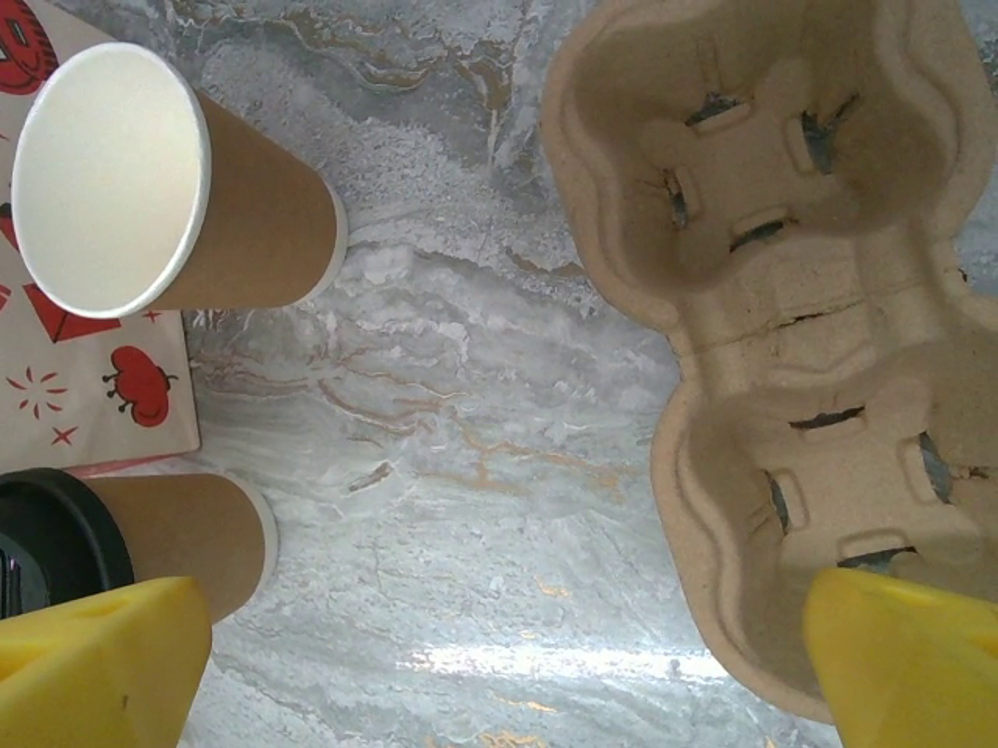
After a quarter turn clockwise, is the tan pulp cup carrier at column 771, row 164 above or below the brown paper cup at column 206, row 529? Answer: Below.
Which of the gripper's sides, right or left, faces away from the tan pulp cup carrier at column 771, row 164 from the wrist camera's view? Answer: Left.
